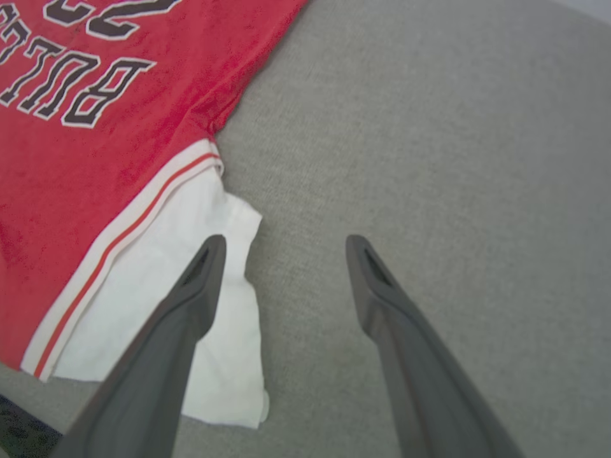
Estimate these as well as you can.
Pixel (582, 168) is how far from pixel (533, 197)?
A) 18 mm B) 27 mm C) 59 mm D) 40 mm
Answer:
D)
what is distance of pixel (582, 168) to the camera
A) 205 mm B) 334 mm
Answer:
A)
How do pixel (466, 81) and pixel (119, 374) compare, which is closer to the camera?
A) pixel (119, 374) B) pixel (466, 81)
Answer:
A)
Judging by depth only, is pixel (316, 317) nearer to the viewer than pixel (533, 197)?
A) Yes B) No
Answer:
A)
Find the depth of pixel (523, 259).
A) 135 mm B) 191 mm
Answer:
B)
